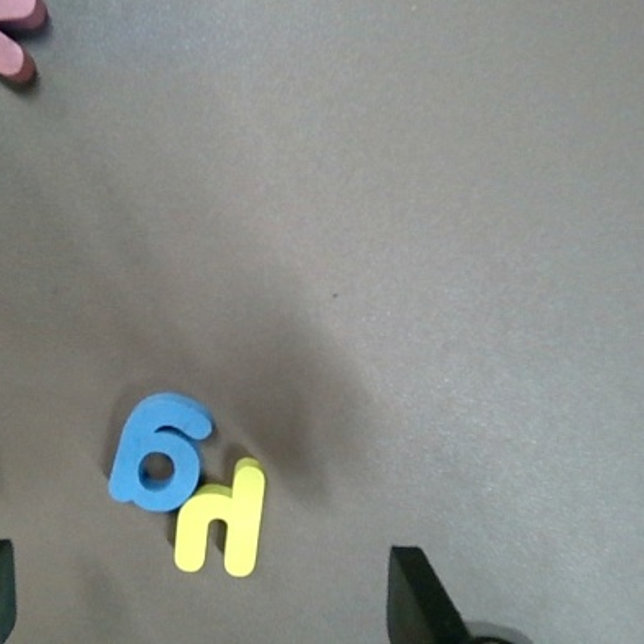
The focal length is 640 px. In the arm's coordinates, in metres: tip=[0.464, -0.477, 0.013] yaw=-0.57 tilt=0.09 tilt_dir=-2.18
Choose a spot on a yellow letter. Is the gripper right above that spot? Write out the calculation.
Yellow letter: at (235, 505)
Spot straight below the gripper: (205, 554)
Error right in the image ≈ 0.009 m
Error up in the image ≈ 0.014 m
Image right, in the arm's axes = (cos(yaw), sin(yaw)) = (cos(-0.57), sin(-0.57)) = (0.842, -0.540)
Image up, in the arm's axes = (-sin(yaw), cos(yaw)) = (0.540, 0.842)
Move = error right * image right + error up * image up = 0.009 * (0.842, -0.540) + 0.014 * (0.540, 0.842) = (0.015, 0.007) m
Target = tip + move = (0.464, -0.477) + (0.015, 0.007) = (0.479, -0.470) m
Distance to move = sqrt(0.015^2 + 0.007^2) = 0.017 m
Lined up (within 0.02 m)? 0.017 < 0.02, so yes
